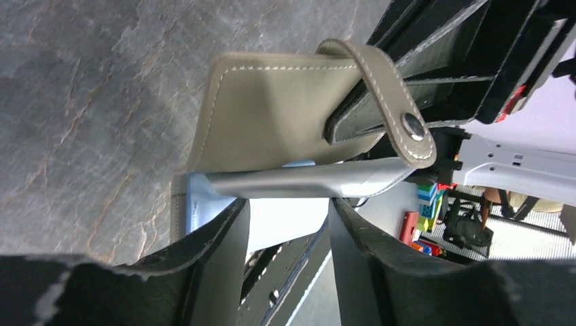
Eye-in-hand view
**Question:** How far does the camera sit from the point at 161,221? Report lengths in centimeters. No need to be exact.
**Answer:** Approximately 25 cm.

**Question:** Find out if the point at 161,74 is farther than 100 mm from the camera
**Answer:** Yes.

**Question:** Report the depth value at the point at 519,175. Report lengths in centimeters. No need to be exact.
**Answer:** Approximately 38 cm.

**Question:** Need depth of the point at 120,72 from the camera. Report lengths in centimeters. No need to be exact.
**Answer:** Approximately 20 cm.

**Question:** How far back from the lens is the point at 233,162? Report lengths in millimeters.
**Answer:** Approximately 123 mm.

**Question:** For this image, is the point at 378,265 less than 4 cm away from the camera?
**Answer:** No.

